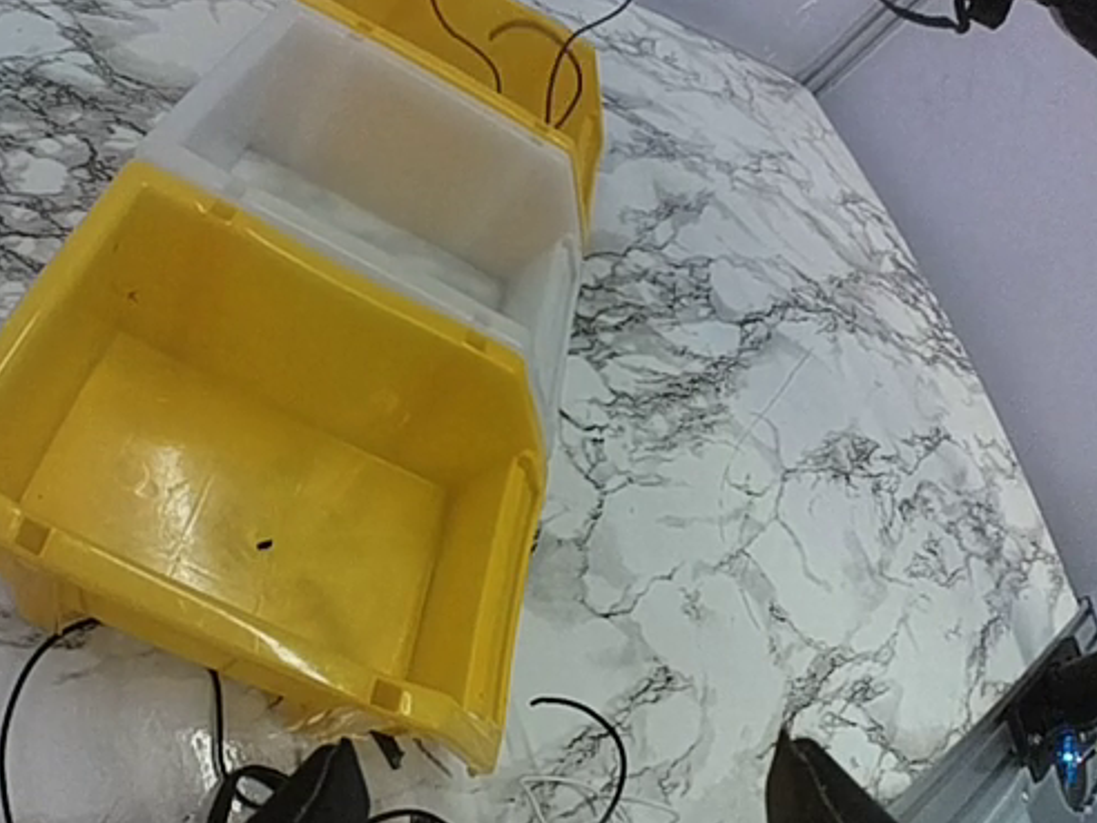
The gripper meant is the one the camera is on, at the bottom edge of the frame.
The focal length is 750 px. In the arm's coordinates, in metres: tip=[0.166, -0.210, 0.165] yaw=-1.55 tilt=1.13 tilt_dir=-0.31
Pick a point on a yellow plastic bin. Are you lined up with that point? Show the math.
Yellow plastic bin: at (217, 444)
Where the gripper would land if lowered vertically: (285, 800)
Error right in the picture ≈ -0.042 m
Error up in the picture ≈ 0.115 m
Picture right, in the arm's axes = (cos(yaw), sin(yaw)) = (cos(-1.55), sin(-1.55)) = (0.021, -1.000)
Picture up, in the arm's axes = (-sin(yaw), cos(yaw)) = (1.000, 0.021)
Move = error right × picture right + error up × picture up = -0.042 × (0.021, -1.000) + 0.115 × (1.000, 0.021) = (0.114, 0.044) m
Target = tip + move = (0.166, -0.210) + (0.114, 0.044) = (0.280, -0.166) m
Distance to move = √(0.114² + 0.044²) = 0.122 m
Lined up (within 0.02 m)? 0.122 ≥ 0.02, so no
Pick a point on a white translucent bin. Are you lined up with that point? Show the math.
White translucent bin: at (315, 130)
Where the gripper would land if lowered vertically: (285, 800)
Error right in the picture ≈ -0.043 m (measured parallel to the ground, though from here the point appears right of the landing spot)
Error up in the picture ≈ 0.262 m
Picture right, in the arm's axes = (cos(yaw), sin(yaw)) = (cos(-1.55), sin(-1.55)) = (0.021, -1.000)
Picture up, in the arm's axes = (-sin(yaw), cos(yaw)) = (1.000, 0.021)
Move = error right × picture right + error up × picture up = -0.043 × (0.021, -1.000) + 0.262 × (1.000, 0.021) = (0.261, 0.049) m
Target = tip + move = (0.166, -0.210) + (0.261, 0.049) = (0.427, -0.161) m
Distance to move = √(0.261² + 0.049²) = 0.266 m
Lined up (within 0.02 m)? 0.266 ≥ 0.02, so no
